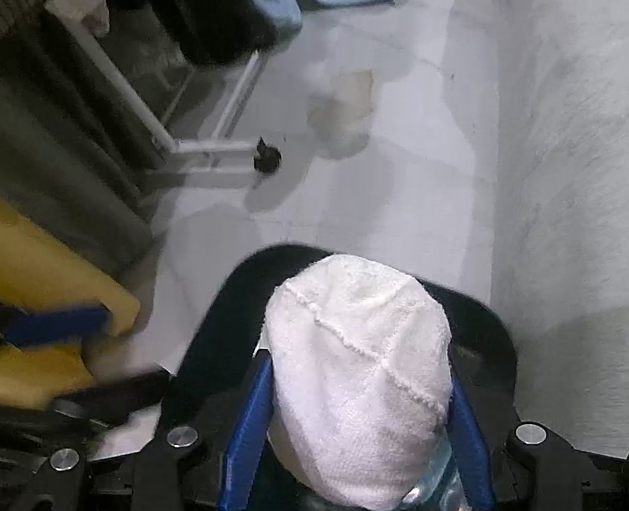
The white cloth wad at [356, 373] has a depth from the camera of ten centimetres.
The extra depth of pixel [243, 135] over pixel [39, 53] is twenty-nine centimetres.
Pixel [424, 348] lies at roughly ten centimetres from the camera.
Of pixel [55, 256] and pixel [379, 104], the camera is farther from pixel [379, 104].
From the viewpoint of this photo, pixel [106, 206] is sixty-two centimetres away.
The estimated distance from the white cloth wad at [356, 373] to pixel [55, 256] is fifty-seven centimetres.
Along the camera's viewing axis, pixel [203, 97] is eighty-eight centimetres out.
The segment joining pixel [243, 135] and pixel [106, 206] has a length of thirty-one centimetres.
